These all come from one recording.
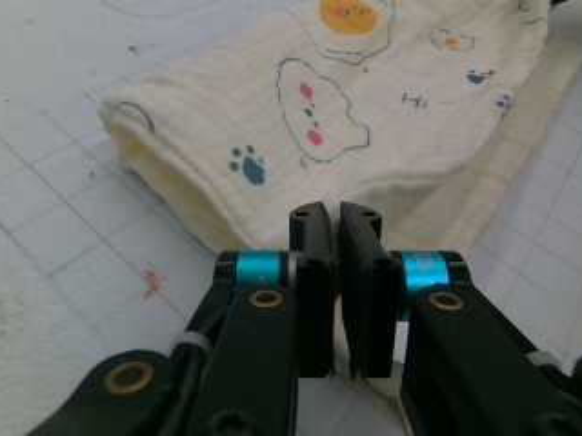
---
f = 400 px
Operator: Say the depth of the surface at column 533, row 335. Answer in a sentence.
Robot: The depth of the surface at column 533, row 335 is 135 mm.
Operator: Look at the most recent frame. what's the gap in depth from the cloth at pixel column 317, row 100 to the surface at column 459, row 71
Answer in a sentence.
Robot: The surface at column 459, row 71 sits deeper in the scene than the cloth at pixel column 317, row 100, by 31 mm.
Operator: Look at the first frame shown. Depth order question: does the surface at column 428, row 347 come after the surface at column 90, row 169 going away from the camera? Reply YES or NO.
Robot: NO.
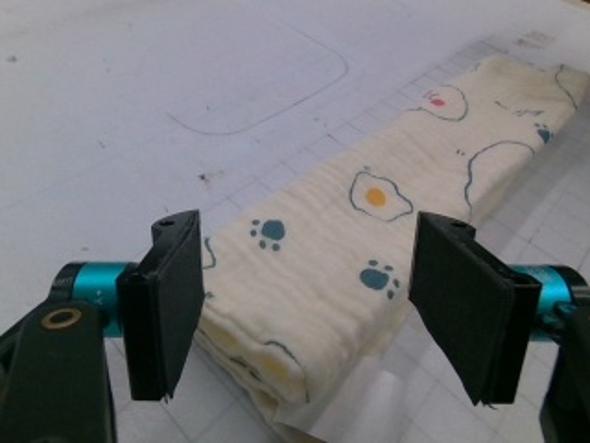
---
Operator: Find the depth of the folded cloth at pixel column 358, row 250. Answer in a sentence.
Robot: Looking through the camera, the folded cloth at pixel column 358, row 250 is about 157 mm away.
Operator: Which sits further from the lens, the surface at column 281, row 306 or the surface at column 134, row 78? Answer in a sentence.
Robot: Of the surface at column 134, row 78 and the surface at column 281, row 306, the one with the larger depth is the surface at column 134, row 78.
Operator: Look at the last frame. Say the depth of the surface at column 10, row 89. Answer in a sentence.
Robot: The camera sees the surface at column 10, row 89 at a depth of 217 mm.
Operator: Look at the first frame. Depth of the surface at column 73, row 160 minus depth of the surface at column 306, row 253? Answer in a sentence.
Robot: Relative to the surface at column 306, row 253, the surface at column 73, row 160 is further back by 74 mm.
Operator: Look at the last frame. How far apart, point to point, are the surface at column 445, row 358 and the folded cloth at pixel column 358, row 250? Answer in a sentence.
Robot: A string stretched from the surface at column 445, row 358 to the folded cloth at pixel column 358, row 250 would measure 55 mm.
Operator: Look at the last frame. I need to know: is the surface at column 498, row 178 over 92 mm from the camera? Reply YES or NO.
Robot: YES.
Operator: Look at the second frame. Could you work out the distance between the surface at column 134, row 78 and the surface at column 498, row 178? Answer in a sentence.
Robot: In the real scene, the surface at column 134, row 78 and the surface at column 498, row 178 are separated by 216 mm, point to point.
